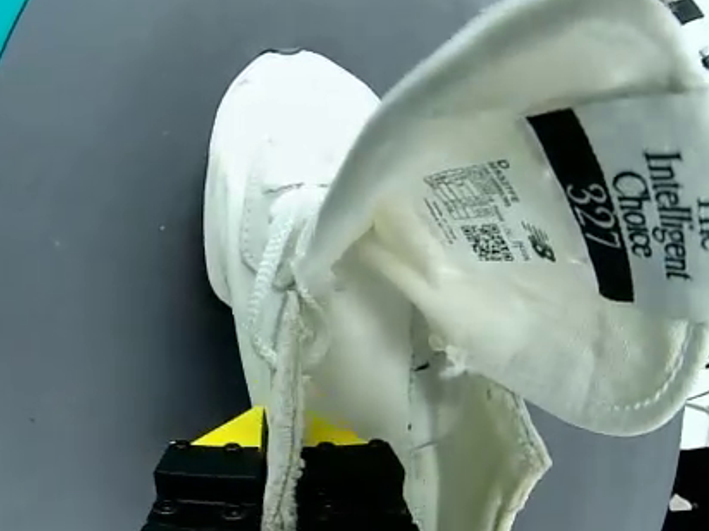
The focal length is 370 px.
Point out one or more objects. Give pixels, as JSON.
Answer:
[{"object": "shoe tongue", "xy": [544, 191]}]

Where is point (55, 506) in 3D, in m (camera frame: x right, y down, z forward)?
(-0.155, 0.137, 0.115)

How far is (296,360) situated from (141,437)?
4.63 inches

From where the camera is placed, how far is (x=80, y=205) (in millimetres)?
153

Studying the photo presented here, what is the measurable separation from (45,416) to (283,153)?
179 mm

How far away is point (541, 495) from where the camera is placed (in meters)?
0.196

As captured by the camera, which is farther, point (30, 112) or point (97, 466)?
point (30, 112)

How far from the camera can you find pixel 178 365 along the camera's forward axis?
0.154 m

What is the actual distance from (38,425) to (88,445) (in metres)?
0.033

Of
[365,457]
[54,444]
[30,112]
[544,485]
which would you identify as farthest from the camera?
[544,485]

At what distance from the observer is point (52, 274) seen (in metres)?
0.142

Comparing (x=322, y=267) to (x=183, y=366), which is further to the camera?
(x=183, y=366)

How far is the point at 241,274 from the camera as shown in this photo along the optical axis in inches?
4.21

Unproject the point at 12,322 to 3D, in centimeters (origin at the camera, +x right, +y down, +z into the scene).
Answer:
(-18.1, 3.2, 12.9)

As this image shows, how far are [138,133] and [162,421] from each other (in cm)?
15.9

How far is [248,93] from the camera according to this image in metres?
0.126

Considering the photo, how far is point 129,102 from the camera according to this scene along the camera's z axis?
0.565 feet

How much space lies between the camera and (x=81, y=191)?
15.5 cm
